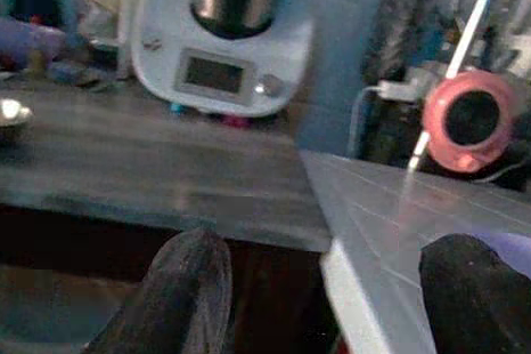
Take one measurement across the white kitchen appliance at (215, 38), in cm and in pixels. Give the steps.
True size ≈ 28.0 cm
Edge pixels: (131, 38), (311, 38)
Size in pixels = 311 − 131 = 180 px
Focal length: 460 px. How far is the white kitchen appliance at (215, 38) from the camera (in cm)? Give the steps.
Depth = focal length × true size / size in pixels = 460 × 28.0 / 180 = 71.6 cm
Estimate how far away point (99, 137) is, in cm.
50.7
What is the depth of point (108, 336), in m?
0.064
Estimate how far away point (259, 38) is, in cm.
73.3
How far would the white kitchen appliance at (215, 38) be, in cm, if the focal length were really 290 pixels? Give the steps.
Depth = focal length × true size / size in pixels = 290 × 28.0 / 180 = 45.1 cm
